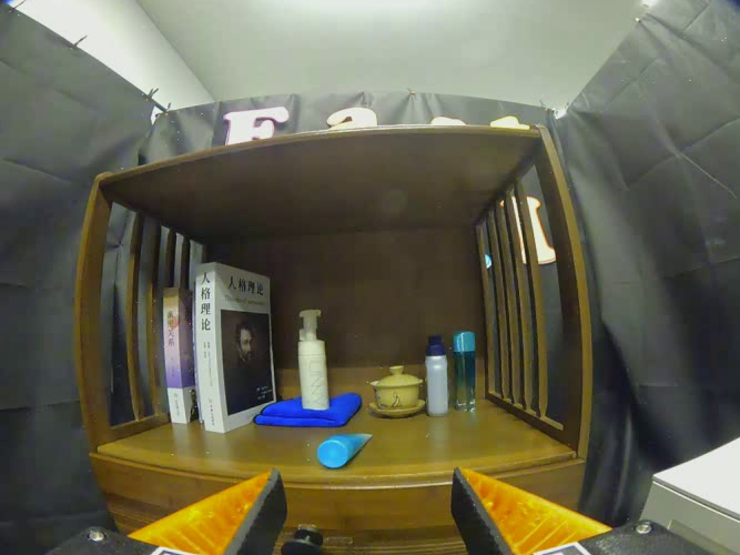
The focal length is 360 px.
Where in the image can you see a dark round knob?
[302,545]

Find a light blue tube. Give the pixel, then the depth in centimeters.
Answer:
(342, 450), 30.3 centimeters

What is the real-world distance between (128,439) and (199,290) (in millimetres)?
262

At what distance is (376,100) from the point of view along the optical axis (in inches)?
61.82

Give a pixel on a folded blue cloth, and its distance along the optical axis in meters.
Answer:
(301,416), 0.480 meters

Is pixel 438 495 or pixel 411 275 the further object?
pixel 411 275

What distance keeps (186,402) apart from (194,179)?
0.376 m

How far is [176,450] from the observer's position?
13.38 inches

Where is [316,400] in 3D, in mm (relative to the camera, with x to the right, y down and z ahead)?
(-84, 218, 533)

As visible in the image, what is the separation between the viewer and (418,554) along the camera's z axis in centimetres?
24.5

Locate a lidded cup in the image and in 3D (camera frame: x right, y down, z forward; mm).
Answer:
[397,392], at (42, 193, 509)

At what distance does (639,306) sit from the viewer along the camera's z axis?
3.057 feet

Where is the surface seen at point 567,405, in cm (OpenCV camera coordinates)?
(20.1, 14.2, 30.6)

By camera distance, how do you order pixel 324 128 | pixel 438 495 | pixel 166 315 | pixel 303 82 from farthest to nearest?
1. pixel 303 82
2. pixel 324 128
3. pixel 166 315
4. pixel 438 495

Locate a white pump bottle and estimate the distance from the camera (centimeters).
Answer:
[313,362], 55.1 centimeters

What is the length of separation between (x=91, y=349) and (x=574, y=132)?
1.796 m

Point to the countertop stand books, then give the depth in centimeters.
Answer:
(231,346), 48.9 centimeters

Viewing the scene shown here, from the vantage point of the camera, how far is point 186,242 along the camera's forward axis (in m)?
0.613

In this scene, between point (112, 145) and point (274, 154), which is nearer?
point (274, 154)

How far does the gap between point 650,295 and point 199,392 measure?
4.000 ft

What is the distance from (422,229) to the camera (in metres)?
0.703

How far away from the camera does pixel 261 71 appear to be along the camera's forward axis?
94.67 inches

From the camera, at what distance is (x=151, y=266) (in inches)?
19.30
